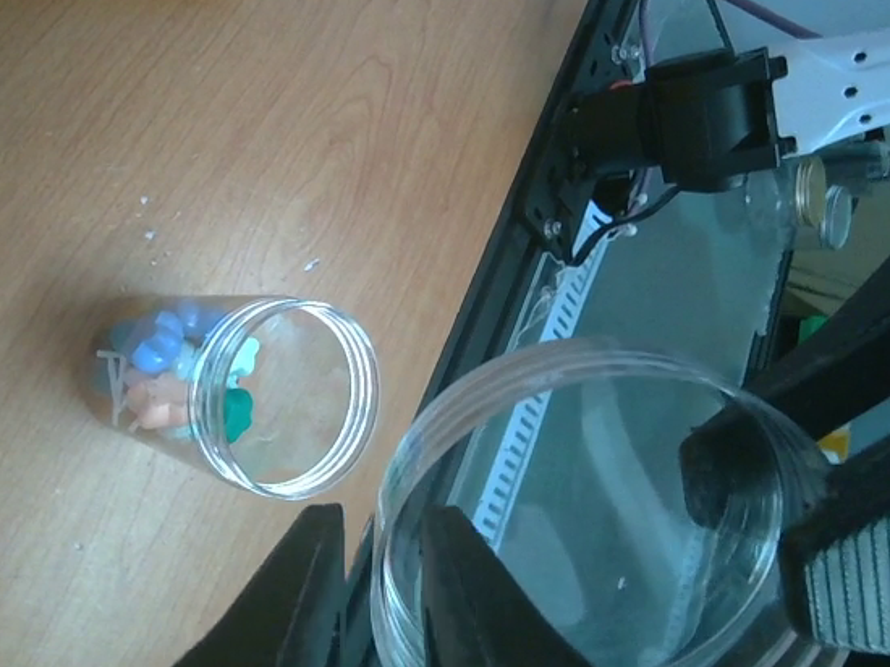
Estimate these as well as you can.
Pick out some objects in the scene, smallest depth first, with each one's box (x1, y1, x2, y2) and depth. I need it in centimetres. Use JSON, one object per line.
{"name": "blue plastic toy", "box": [121, 311, 184, 374], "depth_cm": 22.7}
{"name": "blue plastic toy", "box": [175, 300, 225, 343], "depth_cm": 23.0}
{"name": "green plastic toy", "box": [223, 387, 254, 444], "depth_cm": 25.3}

